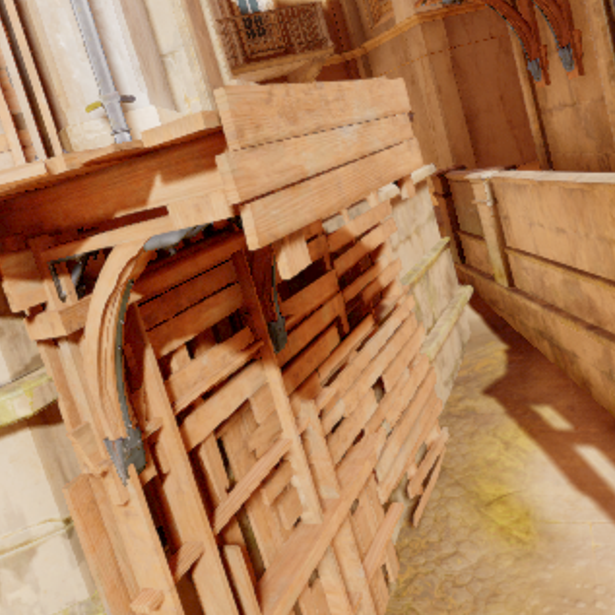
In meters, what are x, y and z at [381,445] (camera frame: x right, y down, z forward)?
(0.70, 1.26, 6.06)

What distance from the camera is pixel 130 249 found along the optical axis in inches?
110

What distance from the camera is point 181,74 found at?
6037 millimetres

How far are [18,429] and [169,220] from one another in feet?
4.87

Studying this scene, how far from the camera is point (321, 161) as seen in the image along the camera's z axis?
2783 millimetres

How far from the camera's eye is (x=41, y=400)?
3183 millimetres

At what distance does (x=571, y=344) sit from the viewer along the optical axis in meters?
8.29

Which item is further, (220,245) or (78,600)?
(220,245)

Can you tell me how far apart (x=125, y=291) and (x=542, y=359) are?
773cm

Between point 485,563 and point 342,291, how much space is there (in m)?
3.03

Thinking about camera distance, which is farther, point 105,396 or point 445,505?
point 445,505

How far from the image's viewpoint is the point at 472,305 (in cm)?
1163

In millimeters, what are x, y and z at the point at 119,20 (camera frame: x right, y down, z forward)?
(-1535, -2354, 4824)

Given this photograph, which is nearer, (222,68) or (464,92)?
(222,68)

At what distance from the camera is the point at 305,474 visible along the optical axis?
4.89 meters

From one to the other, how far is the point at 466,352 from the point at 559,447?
292 cm

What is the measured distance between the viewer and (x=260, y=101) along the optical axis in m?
2.38

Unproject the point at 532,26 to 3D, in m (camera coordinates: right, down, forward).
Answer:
(2.88, -3.62, 7.57)

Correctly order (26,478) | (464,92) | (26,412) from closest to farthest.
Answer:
1. (26,412)
2. (26,478)
3. (464,92)

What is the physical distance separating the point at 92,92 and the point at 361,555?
4.67 metres

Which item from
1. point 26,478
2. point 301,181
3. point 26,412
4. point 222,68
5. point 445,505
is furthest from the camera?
point 222,68

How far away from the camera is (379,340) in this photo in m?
6.69

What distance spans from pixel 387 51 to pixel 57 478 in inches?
576
